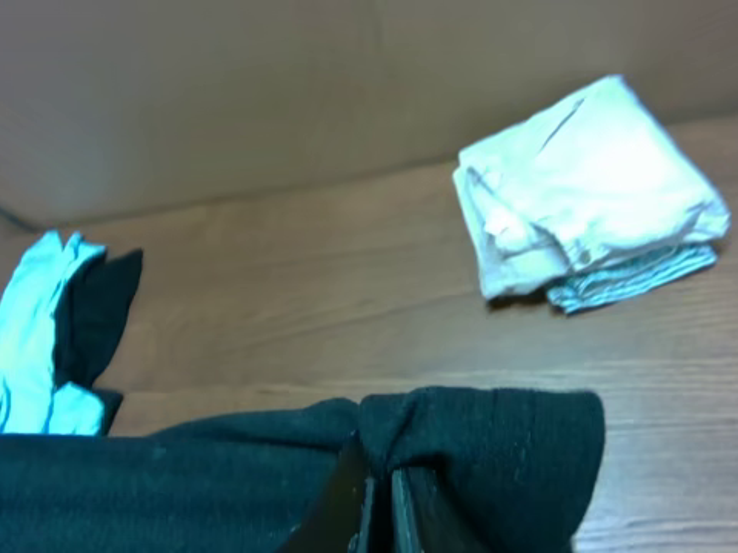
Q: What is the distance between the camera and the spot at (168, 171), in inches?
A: The camera is 34.7 inches from the spot at (168, 171).
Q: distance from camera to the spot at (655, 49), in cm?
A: About 63.6 centimeters.
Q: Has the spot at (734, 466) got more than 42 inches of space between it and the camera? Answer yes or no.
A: No.
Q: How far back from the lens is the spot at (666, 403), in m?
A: 0.519 meters.
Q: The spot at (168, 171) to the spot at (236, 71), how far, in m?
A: It's about 0.275 meters.
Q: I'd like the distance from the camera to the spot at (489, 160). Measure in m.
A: It's 0.677 meters away.
